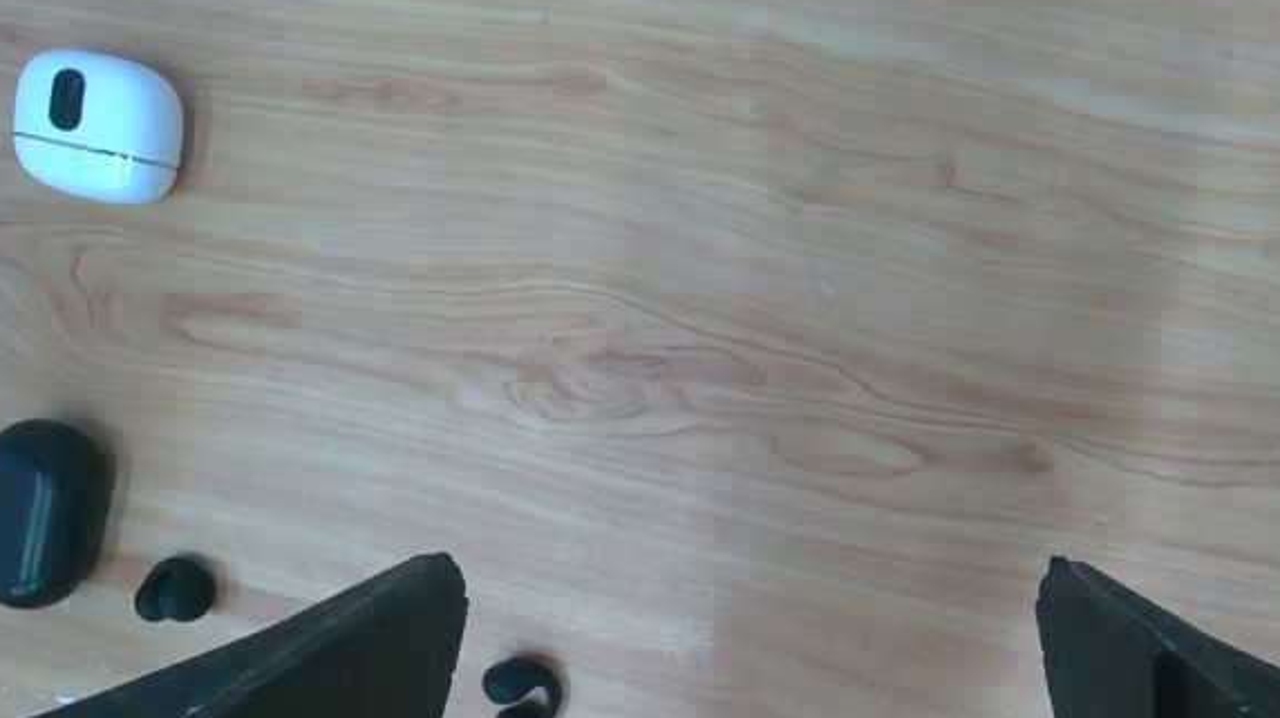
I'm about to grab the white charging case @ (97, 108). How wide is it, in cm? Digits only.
5.1
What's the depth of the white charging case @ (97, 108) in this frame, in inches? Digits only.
11.6
